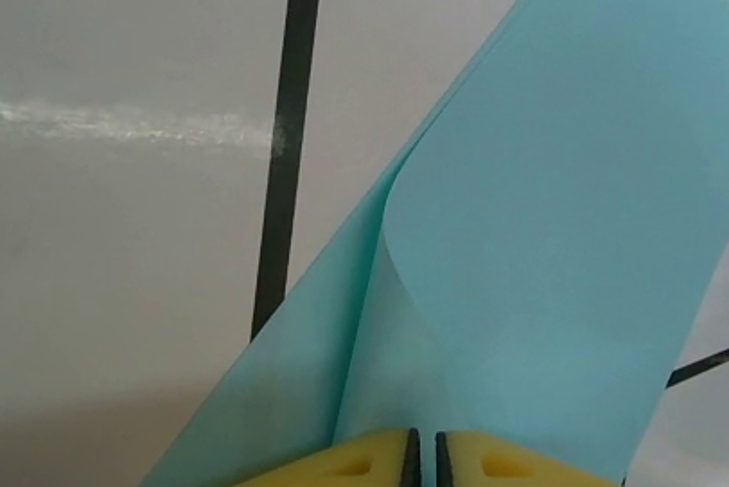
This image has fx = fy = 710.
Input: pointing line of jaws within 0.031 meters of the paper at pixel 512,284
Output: Yes
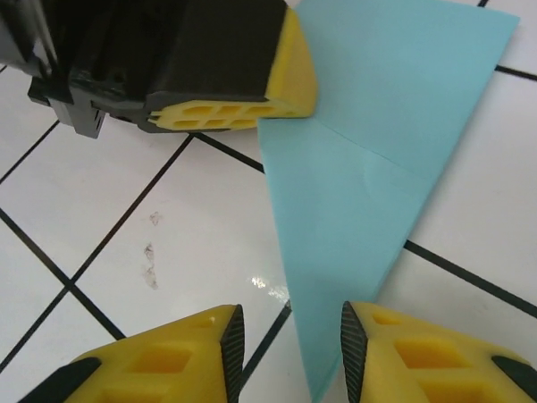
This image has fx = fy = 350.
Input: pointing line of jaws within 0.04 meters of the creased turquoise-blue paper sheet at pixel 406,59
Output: No
